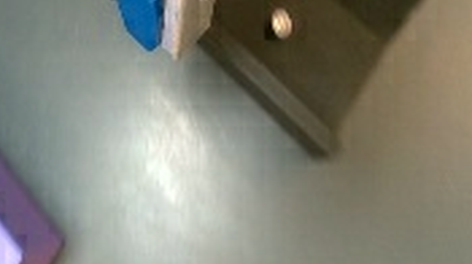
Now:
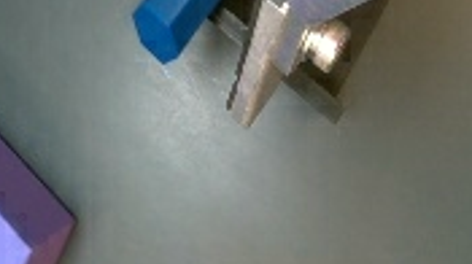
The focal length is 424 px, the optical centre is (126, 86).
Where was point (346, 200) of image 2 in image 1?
[332, 246]
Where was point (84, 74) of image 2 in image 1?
[86, 96]
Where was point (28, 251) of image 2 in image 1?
[18, 259]
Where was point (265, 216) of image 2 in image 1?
[254, 255]
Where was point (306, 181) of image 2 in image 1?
[295, 224]
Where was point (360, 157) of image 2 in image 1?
[346, 206]
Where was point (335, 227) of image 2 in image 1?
out of view
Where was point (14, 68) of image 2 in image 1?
[15, 82]
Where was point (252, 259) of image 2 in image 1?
out of view
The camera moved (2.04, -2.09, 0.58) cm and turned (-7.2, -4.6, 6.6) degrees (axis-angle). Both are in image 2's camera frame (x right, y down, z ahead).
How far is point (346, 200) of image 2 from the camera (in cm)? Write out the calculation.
Match in image 1: (332, 246)
Lens distortion: small, but non-square pixels can throw off triangulation
Estimated depth: about 20.9 cm
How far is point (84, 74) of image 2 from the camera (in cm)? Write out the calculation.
Match in image 1: (86, 96)
Lens distortion: small
With the camera's turn undone = (86, 96) rotated by (7.2, 4.6, -6.6) degrees = (118, 45)
Parallax in x = 118 - 84 = 34 px
Pixels from centre = 118 - 126 = -8 px
Depth = (focal length * move right - pixels from centre * move ahead) / parallax = (424 * 2.04 - (-8) * 0.58) / 34 = (864.96 - (-4.64)) / 34 = 869.6 / 34 = 25.6 cm
